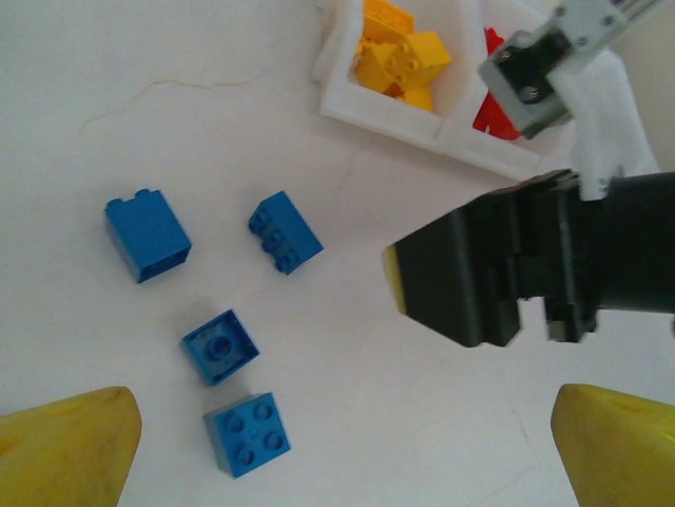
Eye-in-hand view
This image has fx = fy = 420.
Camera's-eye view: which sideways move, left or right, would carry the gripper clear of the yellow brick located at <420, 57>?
left

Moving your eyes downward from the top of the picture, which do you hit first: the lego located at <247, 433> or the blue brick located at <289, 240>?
the blue brick

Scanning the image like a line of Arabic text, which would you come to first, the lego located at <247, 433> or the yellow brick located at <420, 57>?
the yellow brick

